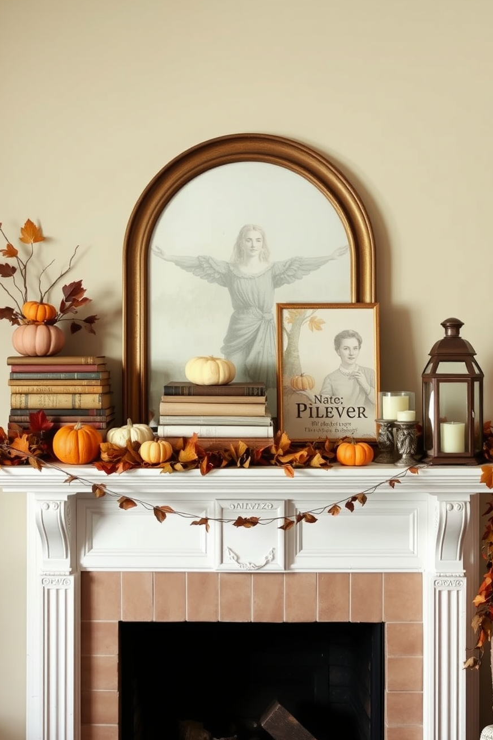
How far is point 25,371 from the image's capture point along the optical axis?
2.15 meters

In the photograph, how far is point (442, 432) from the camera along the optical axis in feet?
6.76

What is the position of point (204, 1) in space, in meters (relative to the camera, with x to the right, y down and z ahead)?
(-0.13, -1.13, 2.31)

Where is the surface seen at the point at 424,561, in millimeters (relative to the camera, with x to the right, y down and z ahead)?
(516, 556, 2182)

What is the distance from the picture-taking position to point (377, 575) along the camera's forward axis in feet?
7.17

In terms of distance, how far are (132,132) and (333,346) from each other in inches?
35.5

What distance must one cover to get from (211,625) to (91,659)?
1.27 ft

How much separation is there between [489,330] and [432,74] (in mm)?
801

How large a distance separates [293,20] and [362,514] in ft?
4.94

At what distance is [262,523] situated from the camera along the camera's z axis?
216 centimetres

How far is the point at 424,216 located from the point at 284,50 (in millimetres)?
664

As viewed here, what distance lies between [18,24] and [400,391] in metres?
1.63

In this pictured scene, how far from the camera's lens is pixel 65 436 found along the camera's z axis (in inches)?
80.2

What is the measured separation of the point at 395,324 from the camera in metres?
2.30

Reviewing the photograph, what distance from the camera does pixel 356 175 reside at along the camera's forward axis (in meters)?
2.30

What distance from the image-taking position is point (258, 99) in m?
2.31

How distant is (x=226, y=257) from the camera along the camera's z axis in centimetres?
230

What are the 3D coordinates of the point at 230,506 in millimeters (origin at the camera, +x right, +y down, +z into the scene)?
(-45, 390, 2153)
